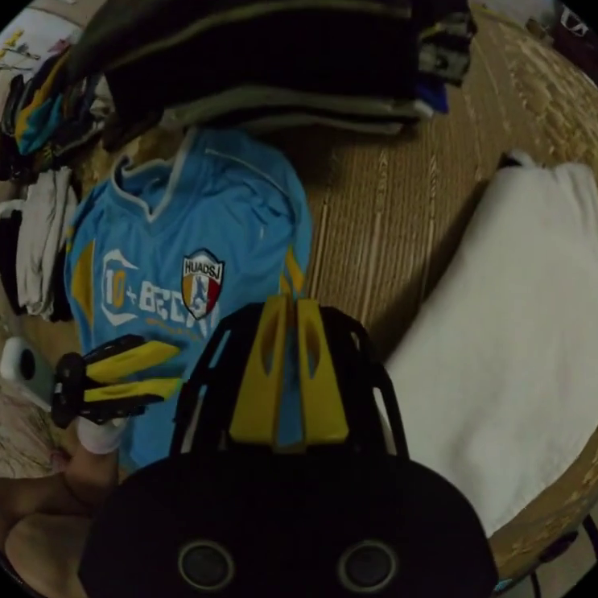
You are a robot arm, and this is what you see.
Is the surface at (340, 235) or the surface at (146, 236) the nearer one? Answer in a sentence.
That would be the surface at (340, 235).
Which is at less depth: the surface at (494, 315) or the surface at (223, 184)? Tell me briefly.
the surface at (494, 315)
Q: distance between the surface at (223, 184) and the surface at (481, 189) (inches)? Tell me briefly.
Looks like 13.8 inches.
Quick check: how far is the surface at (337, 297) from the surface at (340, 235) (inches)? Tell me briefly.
Somewhere around 3.0 inches.
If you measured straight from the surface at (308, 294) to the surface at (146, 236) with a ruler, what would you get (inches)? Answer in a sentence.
The distance is about 12.0 inches.
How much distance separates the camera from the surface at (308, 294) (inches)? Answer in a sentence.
It's 11.2 inches away.
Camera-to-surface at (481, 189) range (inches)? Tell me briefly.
8.6 inches or so.
